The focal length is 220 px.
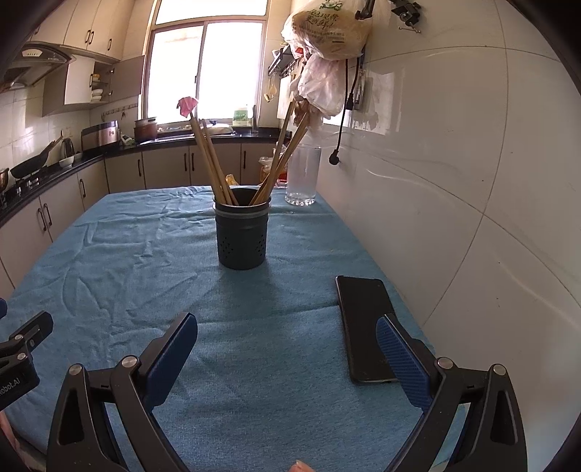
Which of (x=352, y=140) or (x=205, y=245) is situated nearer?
(x=205, y=245)

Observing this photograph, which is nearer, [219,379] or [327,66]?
[219,379]

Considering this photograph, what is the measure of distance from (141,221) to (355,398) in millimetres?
504

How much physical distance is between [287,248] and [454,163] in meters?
0.34

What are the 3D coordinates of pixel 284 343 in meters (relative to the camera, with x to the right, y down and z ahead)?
(-0.002, 0.099, 0.225)

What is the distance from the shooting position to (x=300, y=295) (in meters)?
0.29

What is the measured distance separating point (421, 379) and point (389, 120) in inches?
22.41

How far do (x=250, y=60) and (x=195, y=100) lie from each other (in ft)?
2.15

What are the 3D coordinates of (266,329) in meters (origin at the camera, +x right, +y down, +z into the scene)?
(-0.022, 0.088, 0.239)

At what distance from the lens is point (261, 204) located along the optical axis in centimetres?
28.1

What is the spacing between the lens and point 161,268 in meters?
0.30

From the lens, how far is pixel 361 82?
0.50m

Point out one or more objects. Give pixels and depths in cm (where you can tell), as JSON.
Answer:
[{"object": "white wall", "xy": [454, 181], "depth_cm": 29.5}, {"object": "black phone", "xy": [363, 326], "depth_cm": 23.8}, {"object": "clear glass", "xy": [303, 175]}, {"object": "dark cup", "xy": [242, 236], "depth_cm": 29.3}]

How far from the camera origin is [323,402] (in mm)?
169

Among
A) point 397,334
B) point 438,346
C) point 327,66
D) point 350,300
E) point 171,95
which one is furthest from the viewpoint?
point 171,95

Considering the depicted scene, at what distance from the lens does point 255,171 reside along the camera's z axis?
150.9cm

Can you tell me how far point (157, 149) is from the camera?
1260 millimetres

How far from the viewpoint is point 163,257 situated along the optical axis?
32.4cm
